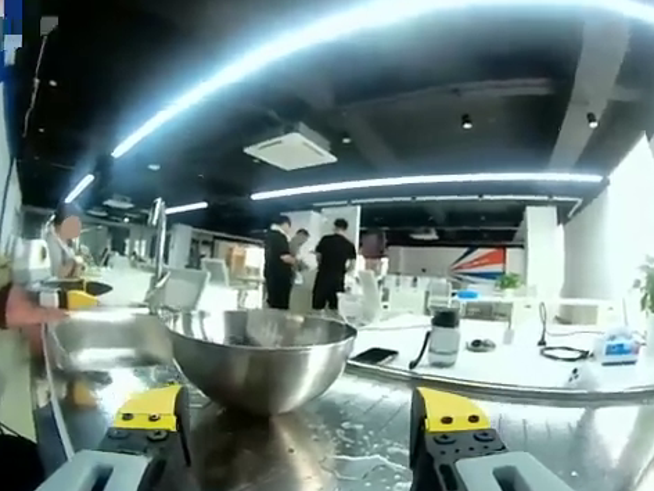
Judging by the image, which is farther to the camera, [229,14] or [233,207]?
[233,207]

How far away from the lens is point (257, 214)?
5364 millimetres

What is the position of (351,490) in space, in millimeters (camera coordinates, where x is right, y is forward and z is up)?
(20, 147, -165)

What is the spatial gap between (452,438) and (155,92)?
11.009 ft

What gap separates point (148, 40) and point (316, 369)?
2.75 metres

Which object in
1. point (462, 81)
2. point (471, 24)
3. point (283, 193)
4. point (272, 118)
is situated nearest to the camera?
point (471, 24)

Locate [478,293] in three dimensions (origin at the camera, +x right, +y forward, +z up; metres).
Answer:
(1.915, 3.305, -0.587)

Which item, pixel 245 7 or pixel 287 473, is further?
pixel 245 7

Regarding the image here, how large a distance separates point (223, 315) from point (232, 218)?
17.874ft

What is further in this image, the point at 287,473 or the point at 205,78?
the point at 205,78

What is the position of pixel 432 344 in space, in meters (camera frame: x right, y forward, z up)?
(0.243, 0.607, -0.222)

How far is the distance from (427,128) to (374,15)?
5.388 feet

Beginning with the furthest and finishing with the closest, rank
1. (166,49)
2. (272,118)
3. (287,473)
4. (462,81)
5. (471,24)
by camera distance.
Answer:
(272,118) → (462,81) → (166,49) → (471,24) → (287,473)

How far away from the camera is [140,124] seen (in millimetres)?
2855

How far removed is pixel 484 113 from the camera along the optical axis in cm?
251.2

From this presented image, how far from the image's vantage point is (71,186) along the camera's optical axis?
13.693 ft

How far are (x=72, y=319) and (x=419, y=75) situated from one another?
280.1 centimetres

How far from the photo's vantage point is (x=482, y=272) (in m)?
4.62

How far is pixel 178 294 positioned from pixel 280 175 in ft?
11.71

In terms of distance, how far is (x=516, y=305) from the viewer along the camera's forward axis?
9.391ft

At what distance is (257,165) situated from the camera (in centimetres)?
411.7

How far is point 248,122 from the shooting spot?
3.06 metres

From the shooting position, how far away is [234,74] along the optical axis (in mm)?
2137
